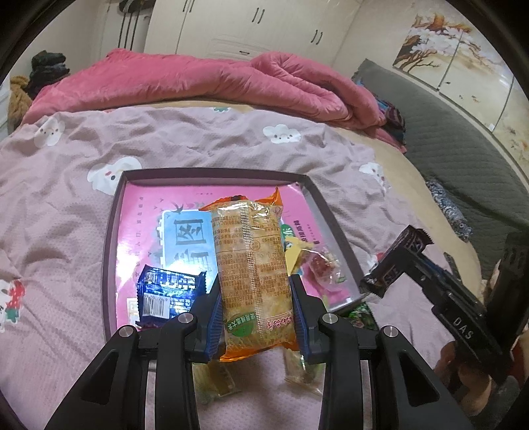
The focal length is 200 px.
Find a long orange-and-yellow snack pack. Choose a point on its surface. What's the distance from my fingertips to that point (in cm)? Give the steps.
Where the fingertips would meet: pixel (259, 279), depth ≈ 13.1 cm
Long orange-and-yellow snack pack: pixel (253, 265), depth ≈ 10.1 cm
Ahead = object depth − fingertip depth = 10.1 − 13.1 = -3.0 cm
Right of the fingertips ≈ -0.3 cm
Down from the fingertips ≈ -1.6 cm
Straight-line distance = √(ahead² + right² + down²) = √((-3.0)² + (-0.3)² + (-1.6)²) = 3.4 cm
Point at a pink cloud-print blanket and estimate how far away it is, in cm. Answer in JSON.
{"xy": [231, 139], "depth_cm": 36.6}
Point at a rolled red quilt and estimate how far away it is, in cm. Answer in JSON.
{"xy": [205, 79], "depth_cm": 50.0}
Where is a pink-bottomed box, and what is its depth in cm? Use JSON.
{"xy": [212, 174], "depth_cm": 29.0}
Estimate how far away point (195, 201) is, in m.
0.272
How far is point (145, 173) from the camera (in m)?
0.246
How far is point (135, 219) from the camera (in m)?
0.221
